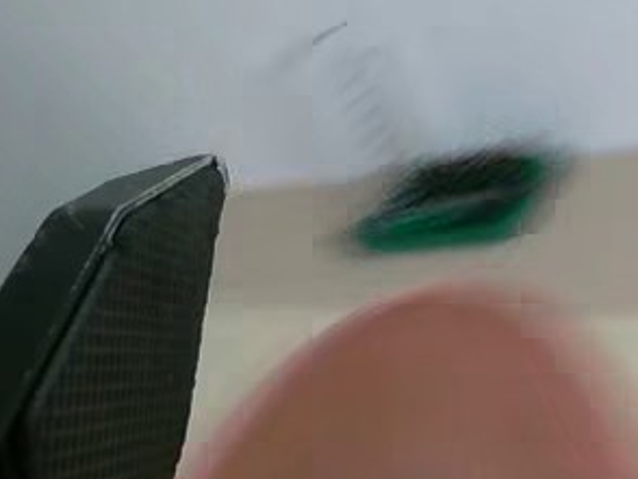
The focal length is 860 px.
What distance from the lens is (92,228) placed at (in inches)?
2.93

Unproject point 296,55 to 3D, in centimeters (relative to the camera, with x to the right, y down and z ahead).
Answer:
(-2.1, -17.0, 78.7)

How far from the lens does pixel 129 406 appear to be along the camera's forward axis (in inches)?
2.99

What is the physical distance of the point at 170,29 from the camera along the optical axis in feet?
2.773

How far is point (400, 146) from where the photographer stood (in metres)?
0.786

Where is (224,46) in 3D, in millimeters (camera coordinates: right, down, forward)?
(-89, -185, 824)

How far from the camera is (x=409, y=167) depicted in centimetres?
79.1

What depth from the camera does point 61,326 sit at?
0.067 m

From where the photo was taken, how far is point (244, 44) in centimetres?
81.0

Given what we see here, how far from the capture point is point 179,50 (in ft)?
2.811

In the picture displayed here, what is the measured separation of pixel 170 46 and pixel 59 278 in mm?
822

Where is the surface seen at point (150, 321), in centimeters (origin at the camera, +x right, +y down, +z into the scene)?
(-1.5, 0.7, 8.1)

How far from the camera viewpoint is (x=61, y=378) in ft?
0.214

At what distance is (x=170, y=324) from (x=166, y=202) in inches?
0.45
